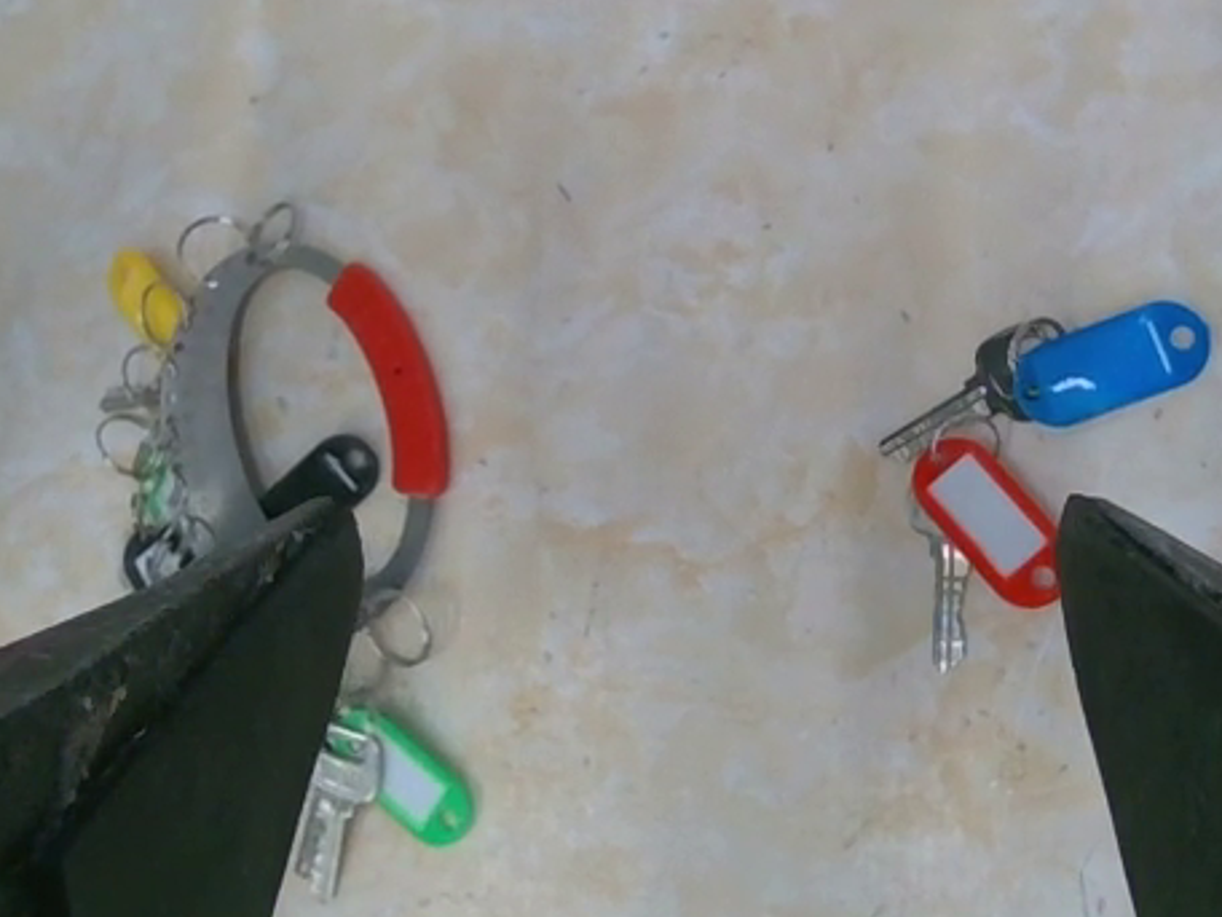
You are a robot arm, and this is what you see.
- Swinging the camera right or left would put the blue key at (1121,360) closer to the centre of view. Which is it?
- right
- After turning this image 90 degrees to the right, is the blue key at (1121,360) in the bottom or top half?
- bottom
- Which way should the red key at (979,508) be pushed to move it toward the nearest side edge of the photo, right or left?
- right
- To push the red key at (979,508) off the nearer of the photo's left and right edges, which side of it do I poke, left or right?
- left
